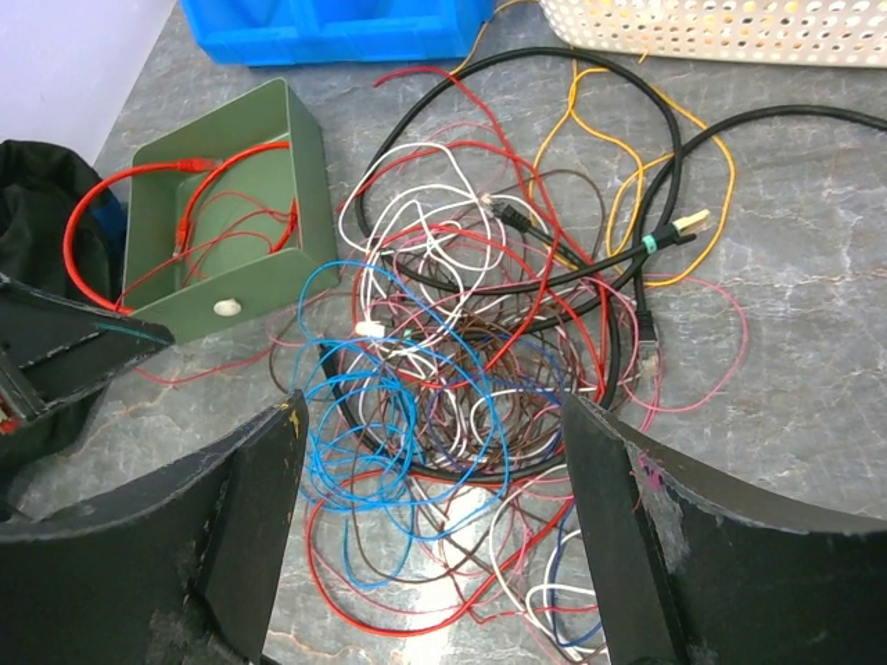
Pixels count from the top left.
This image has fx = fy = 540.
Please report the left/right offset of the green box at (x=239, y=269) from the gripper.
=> 15.2 centimeters to the left
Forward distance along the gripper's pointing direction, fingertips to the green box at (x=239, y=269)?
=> 22.8 centimeters
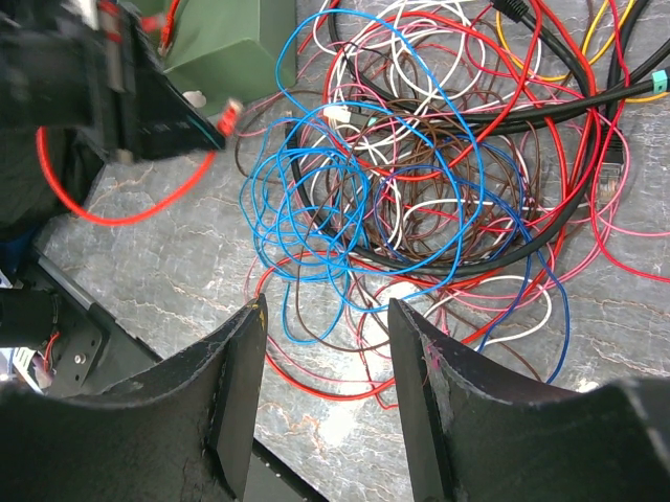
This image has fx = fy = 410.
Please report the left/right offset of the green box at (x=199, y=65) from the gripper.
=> 10.7 centimeters to the left
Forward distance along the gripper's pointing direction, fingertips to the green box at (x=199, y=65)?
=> 25.5 centimeters
